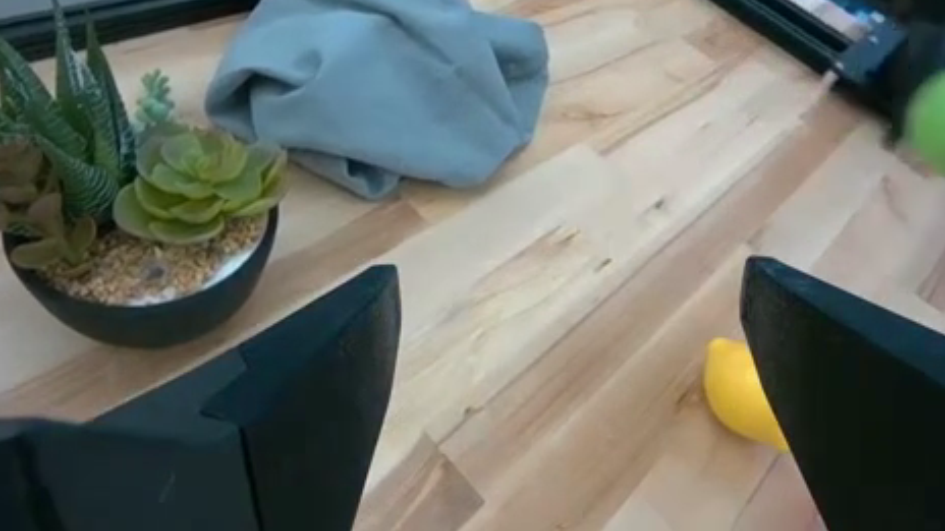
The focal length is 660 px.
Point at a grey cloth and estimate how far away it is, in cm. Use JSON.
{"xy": [381, 78], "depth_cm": 38.6}
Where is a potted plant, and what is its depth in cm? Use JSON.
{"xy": [131, 206], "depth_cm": 25.8}
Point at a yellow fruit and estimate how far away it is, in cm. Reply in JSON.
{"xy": [734, 391], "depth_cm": 33.6}
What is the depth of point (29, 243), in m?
0.245
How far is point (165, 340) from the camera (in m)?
0.278
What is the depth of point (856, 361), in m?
0.075
